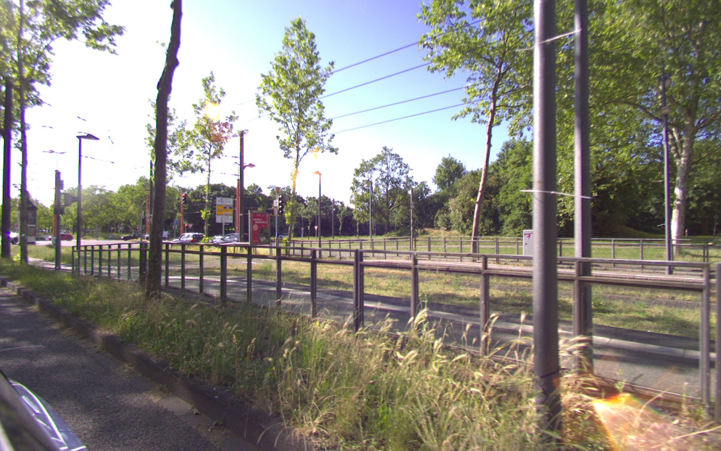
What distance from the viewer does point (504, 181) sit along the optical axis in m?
41.4

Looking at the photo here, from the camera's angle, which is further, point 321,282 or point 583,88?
point 321,282

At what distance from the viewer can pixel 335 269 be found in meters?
15.4

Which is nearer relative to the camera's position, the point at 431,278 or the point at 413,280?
the point at 413,280

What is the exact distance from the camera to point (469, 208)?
133 feet

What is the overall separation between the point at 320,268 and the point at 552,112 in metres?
13.9

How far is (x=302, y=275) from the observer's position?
43.2ft

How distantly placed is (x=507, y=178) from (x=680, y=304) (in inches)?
1432

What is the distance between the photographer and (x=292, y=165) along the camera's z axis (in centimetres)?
2344

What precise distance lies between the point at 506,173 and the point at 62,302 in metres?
47.2

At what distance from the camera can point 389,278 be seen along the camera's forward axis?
482 inches

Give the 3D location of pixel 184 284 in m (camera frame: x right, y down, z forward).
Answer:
(-4.06, 1.31, 8.80)

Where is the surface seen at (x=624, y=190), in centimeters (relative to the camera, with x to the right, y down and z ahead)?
(2332, -300, 3458)

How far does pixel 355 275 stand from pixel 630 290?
7.76m

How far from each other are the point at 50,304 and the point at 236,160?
20086 millimetres

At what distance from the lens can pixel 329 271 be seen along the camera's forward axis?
1458 centimetres

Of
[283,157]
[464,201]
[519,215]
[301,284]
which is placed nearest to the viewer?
[301,284]

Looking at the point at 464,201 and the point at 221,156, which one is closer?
the point at 221,156

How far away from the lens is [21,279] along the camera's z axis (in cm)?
1103

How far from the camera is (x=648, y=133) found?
27.6m

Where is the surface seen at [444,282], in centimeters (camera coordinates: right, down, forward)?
(236, 158, 1101)

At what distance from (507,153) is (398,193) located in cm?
1463

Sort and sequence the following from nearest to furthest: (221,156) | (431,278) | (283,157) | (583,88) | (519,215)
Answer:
(583,88) < (431,278) < (283,157) < (221,156) < (519,215)
